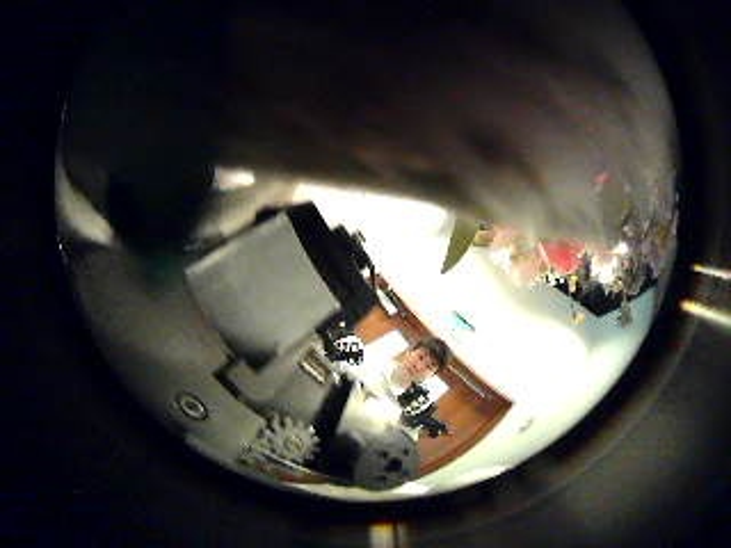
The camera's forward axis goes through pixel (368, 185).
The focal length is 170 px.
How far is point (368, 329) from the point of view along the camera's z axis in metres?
1.162
